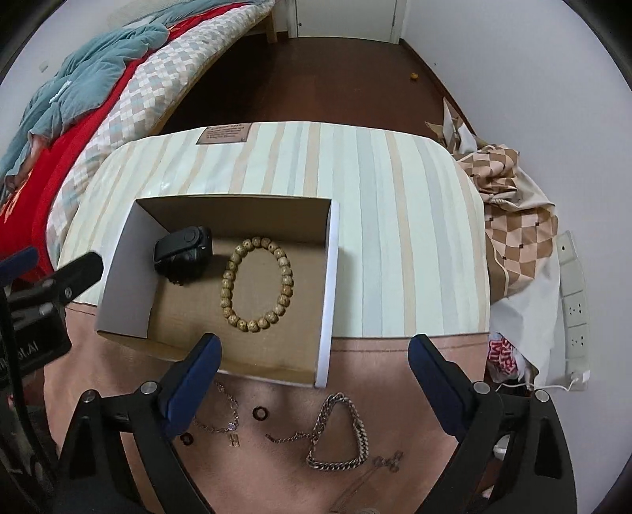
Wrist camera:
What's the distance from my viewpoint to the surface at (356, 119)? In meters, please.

about 0.914 meters

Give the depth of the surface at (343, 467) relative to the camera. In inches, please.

about 6.2 inches

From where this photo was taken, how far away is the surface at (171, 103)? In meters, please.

about 0.410 meters

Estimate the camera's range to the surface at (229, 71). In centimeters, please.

about 112.5 centimeters

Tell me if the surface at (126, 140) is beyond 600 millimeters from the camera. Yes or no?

no

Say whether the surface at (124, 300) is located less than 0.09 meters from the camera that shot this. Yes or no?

no

